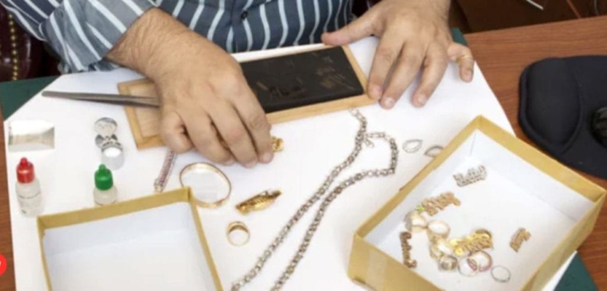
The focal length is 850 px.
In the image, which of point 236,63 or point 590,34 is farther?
point 590,34

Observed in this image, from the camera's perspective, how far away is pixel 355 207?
1019mm

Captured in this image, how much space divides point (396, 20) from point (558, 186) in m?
0.35

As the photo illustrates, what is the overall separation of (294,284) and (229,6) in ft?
1.64

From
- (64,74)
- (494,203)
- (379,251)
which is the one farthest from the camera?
(64,74)

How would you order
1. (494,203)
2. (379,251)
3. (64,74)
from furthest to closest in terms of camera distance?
1. (64,74)
2. (494,203)
3. (379,251)

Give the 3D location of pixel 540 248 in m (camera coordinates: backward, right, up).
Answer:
(-0.99, 0.28, -0.12)

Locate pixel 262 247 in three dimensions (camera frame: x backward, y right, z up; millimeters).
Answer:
(-963, -47, -116)

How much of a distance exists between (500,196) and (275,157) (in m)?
0.28

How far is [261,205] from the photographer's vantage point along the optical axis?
1.00 meters

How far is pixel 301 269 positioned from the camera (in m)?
0.95

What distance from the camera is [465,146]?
3.49 ft

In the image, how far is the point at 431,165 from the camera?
99 cm

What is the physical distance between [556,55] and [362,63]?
30cm

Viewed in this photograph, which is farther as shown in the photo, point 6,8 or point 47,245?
point 6,8

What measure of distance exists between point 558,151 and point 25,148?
68cm

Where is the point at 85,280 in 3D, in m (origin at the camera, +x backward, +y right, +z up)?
(-0.91, -0.23, -0.14)

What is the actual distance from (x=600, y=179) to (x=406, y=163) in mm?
253

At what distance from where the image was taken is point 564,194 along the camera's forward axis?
1011mm

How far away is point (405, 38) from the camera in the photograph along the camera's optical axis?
1.20 meters

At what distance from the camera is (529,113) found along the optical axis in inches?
45.3

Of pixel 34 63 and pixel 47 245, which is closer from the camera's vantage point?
pixel 47 245

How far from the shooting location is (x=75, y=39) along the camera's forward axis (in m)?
1.14
